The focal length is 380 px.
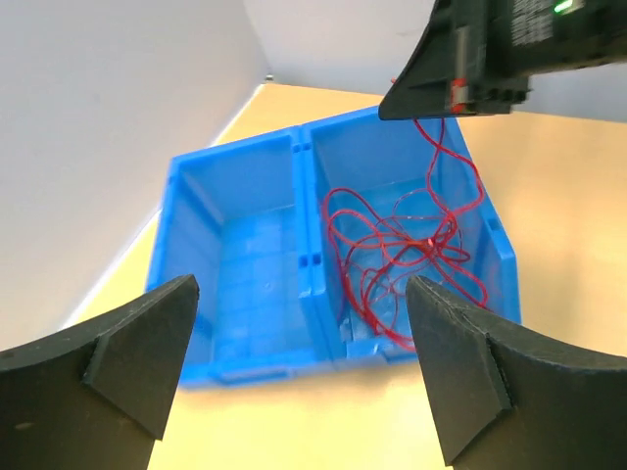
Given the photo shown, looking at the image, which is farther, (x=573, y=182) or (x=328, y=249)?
(x=573, y=182)

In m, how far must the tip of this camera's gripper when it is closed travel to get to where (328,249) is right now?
0.200

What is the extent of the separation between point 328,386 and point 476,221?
0.659 ft

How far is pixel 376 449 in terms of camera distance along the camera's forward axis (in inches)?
12.75

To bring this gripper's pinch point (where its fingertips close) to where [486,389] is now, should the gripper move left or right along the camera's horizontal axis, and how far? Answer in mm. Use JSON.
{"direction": "right", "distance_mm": 43}

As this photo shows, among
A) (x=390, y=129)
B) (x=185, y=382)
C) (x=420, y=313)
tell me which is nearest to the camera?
(x=420, y=313)

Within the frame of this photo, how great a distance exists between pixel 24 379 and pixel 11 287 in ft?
1.483

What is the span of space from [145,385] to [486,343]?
9.0cm

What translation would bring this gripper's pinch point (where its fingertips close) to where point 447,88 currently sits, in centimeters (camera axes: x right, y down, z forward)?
(9.4, -11.9, 10.8)

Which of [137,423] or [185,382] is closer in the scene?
[137,423]

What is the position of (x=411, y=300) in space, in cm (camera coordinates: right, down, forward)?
(3.6, 2.3, 14.6)

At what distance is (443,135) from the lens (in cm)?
37.9

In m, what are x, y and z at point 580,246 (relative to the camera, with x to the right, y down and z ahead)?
(0.264, 0.006, 0.380)

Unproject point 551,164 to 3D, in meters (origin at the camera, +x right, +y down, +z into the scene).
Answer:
(0.273, -0.089, 0.442)

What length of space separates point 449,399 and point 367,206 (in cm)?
36.5

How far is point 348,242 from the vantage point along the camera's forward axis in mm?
431

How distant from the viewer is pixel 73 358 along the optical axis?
76mm

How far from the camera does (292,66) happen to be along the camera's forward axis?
0.655 meters

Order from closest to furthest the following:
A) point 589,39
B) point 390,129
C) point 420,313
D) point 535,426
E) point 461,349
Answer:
point 535,426
point 461,349
point 420,313
point 589,39
point 390,129

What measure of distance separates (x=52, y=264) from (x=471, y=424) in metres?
0.497

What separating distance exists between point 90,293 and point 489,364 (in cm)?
53.0

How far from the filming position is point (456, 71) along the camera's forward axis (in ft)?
0.770

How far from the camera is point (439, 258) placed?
401 millimetres

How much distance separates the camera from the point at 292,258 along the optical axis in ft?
1.470

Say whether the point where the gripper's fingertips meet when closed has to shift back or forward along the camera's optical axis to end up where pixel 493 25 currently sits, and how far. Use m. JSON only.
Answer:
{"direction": "forward", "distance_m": 0.071}

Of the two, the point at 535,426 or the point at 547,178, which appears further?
the point at 547,178

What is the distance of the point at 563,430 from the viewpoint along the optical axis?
6.0cm
